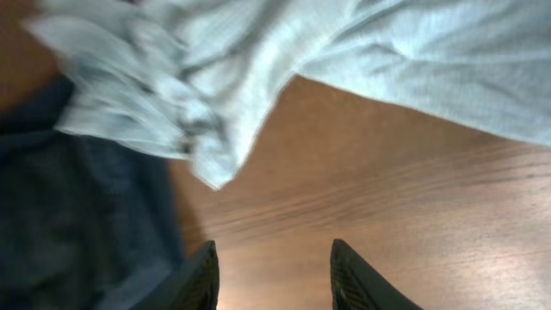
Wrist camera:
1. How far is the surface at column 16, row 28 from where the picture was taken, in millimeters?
Close to 257 millimeters.
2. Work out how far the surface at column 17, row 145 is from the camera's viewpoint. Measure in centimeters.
24.5 centimeters or so.
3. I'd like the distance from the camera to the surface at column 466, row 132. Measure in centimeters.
The depth is 23.1 centimeters.
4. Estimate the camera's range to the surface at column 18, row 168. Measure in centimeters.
The surface at column 18, row 168 sits about 23.7 centimeters away.
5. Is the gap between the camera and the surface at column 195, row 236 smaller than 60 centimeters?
yes
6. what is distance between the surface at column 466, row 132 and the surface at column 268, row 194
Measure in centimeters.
Roughly 17.8 centimeters.
